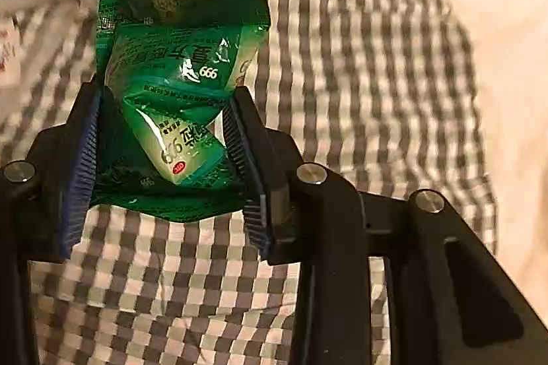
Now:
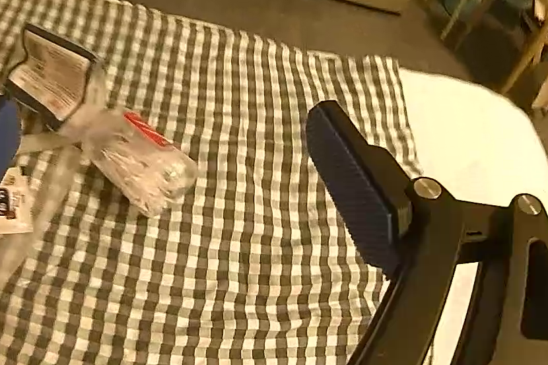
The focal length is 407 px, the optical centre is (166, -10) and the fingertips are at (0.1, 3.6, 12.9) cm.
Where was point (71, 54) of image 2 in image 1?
out of view
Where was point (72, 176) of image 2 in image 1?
[68, 27]
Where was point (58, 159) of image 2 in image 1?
[55, 12]
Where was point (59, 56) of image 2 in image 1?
out of view
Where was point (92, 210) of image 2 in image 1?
[86, 59]
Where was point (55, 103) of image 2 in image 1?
out of view
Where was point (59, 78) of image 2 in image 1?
out of view
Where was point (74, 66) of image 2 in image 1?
out of view
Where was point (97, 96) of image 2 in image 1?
out of view
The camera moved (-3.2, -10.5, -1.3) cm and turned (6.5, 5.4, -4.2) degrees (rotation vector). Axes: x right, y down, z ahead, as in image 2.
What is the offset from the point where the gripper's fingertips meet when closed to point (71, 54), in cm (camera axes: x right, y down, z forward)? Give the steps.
In image 1: out of view, so can't triangulate
Depth by eye ≈ 34.9 cm
Right of the camera ≈ -8.3 cm
Down from the camera ≈ 5.7 cm
From the fingertips = (right, down, depth) − fingertips = (-8.3, 5.7, 34.9) − (0.1, 3.6, 12.9) = (-8.4, 2.1, 22.0) cm
Between the fingers? no
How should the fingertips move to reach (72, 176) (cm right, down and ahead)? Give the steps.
In image 1: (68, 27)
Lens distortion: too large to triangulate
Depth by eye ≈ 32.8 cm
Right of the camera ≈ -8.3 cm
Down from the camera ≈ 16.6 cm
From the fingertips = (right, down, depth) − fingertips = (-8.3, 16.6, 32.8) − (0.1, 3.6, 12.9) = (-8.4, 13.0, 19.9) cm
Between the fingers? no
